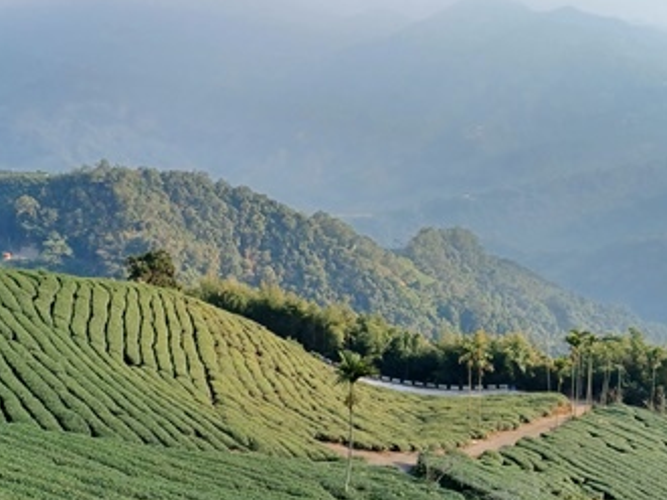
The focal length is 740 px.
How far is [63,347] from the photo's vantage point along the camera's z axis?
164 ft

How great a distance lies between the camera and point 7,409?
35706 millimetres

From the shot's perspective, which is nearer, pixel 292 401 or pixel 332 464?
pixel 332 464

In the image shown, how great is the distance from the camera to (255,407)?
5600cm

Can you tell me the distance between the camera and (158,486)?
29.7 m

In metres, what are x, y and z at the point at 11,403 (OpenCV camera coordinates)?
(-16.39, 7.86, 36.24)

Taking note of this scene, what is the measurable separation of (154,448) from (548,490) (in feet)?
89.3

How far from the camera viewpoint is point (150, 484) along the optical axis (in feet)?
97.4

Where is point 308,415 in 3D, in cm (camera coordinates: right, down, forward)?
(-215, 1341, 6002)

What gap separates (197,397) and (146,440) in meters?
12.2

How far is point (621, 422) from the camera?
275ft

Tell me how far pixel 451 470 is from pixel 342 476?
29.9ft

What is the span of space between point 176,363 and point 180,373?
1.95 m

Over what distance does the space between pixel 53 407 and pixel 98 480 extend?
12.2 metres

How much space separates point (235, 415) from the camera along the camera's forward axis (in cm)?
5087

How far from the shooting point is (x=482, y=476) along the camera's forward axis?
4819 cm

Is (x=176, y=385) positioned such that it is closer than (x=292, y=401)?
Yes

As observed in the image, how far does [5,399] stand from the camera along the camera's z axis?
36.6 m

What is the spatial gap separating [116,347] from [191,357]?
7478 mm

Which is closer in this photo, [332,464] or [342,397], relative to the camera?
[332,464]

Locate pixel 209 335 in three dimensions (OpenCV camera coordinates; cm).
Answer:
(-1180, 808, 6928)

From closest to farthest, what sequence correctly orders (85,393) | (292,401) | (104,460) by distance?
(104,460)
(85,393)
(292,401)

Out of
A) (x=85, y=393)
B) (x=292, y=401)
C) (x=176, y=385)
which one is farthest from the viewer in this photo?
(x=292, y=401)
